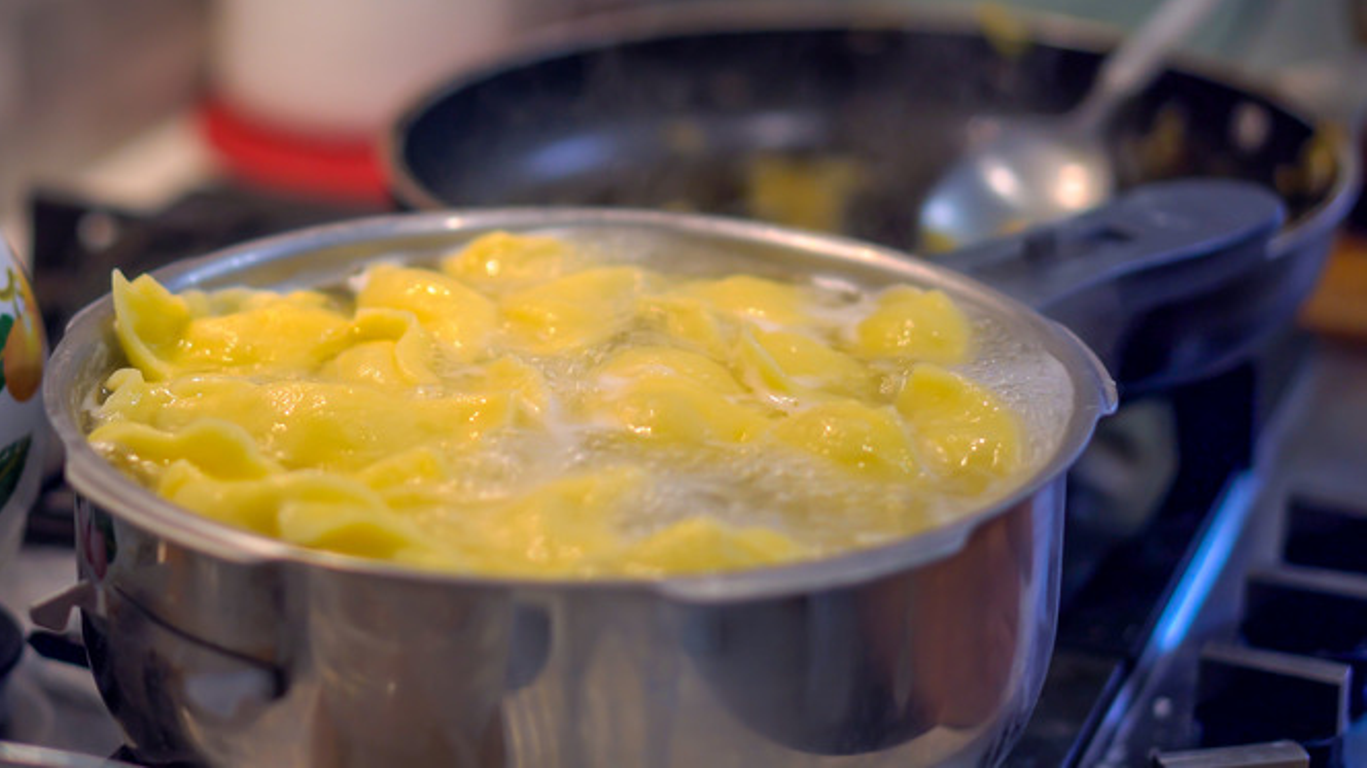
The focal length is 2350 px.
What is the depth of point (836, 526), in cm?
41.2
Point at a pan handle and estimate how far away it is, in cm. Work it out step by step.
Location: (1133, 258)
Endpoints: (939, 262), (1281, 217)
Size in the image = √((1281 - 939)² + (262 - 217)²) = 345 px
True size ≈ 7.7 cm
Depth = focal length × true size / size in the image = 2350 × 7.7 / 345 = 52.4 cm
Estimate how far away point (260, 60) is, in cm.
86.4
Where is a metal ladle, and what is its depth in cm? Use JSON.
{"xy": [1073, 138], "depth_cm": 73.2}
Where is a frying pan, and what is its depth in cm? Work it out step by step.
Location: (873, 141)
Endpoints: (421, 99), (1351, 198)
Size in the image = √((1351 - 421)² + (198 - 99)²) = 935 px
True size ≈ 30.1 cm
Depth = focal length × true size / size in the image = 2350 × 30.1 / 935 = 75.7 cm
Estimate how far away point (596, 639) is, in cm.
37.6
